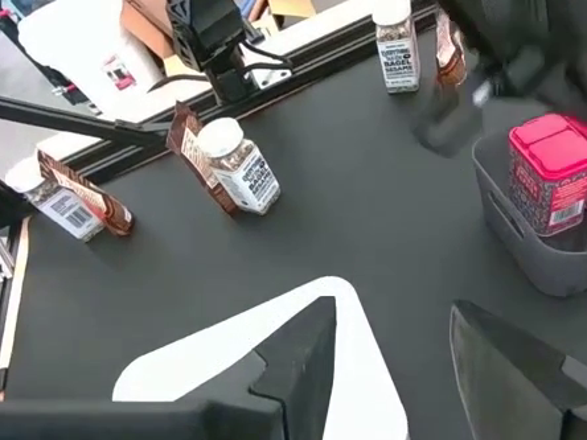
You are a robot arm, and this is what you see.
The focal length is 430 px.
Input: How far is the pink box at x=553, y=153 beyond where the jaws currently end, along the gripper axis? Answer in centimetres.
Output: It's 24.3 centimetres.
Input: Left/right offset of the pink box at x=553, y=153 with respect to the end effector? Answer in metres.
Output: Maybe 0.144 metres right.
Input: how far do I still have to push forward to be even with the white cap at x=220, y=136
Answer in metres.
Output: 0.336 metres more.
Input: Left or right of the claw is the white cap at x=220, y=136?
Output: From what I can see, left.
